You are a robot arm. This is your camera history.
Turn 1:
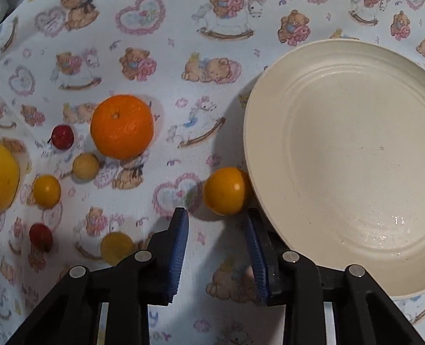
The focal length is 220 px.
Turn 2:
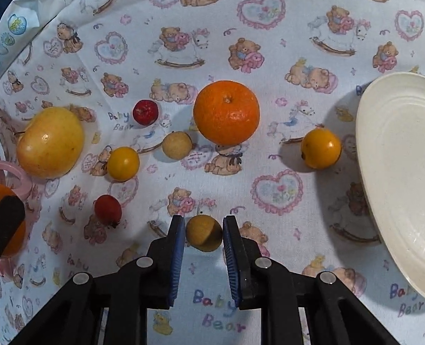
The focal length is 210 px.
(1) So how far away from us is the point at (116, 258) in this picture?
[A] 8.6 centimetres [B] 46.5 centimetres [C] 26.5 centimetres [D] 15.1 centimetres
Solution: [D] 15.1 centimetres
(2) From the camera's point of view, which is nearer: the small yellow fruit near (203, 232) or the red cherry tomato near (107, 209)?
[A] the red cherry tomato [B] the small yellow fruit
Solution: [B] the small yellow fruit
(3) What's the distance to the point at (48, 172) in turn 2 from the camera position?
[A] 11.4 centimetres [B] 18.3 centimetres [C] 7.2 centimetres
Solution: [B] 18.3 centimetres
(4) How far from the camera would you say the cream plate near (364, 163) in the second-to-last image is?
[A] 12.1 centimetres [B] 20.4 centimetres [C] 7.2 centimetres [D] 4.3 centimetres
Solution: [A] 12.1 centimetres
